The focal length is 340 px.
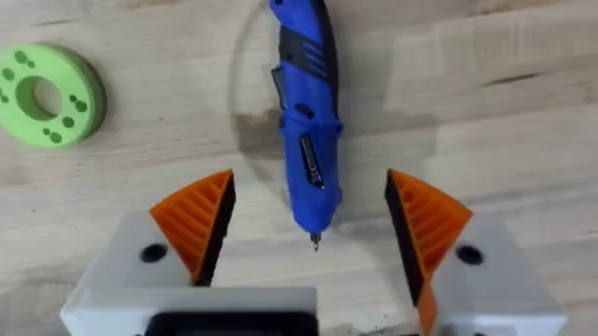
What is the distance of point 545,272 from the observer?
37.7 centimetres

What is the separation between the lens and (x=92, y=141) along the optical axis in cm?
32.2

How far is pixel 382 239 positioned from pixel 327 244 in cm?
5.8

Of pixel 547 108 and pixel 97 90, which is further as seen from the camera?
pixel 547 108

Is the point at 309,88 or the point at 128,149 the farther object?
the point at 128,149

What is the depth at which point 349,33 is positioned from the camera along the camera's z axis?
0.980 feet

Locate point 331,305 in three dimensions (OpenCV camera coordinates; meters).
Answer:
(0.031, 0.161, 0.383)

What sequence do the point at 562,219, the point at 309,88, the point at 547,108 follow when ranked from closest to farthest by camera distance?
the point at 309,88, the point at 547,108, the point at 562,219

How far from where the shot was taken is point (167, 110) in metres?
0.315

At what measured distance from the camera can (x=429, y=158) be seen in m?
0.334

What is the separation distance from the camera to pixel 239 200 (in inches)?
13.51

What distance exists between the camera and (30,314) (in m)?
0.379

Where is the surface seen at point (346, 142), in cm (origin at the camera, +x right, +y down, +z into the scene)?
(4.1, -2.0, 32.8)

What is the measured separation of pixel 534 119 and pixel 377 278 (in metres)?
0.224

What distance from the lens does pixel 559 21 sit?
0.299 m

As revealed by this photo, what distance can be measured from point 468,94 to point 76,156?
37.4cm

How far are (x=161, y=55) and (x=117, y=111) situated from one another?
6.7cm

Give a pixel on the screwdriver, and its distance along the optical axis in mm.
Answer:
(306, 112), 279 mm
